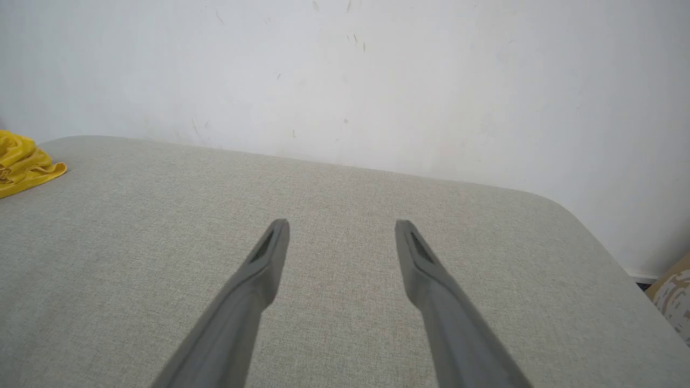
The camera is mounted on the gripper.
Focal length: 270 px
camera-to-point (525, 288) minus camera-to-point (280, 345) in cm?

About 6.4 centimetres further away.

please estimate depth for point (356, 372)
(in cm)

About 20.7 centimetres from the camera.

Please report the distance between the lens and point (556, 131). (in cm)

About 51.8 centimetres.

